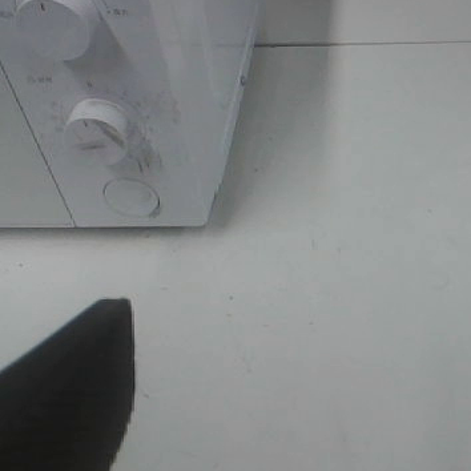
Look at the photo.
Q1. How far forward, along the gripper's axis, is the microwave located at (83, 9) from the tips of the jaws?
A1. 23.6 cm

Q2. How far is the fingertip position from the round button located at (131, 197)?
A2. 34.1 cm

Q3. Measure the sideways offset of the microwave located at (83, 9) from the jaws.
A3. left: 11.6 cm

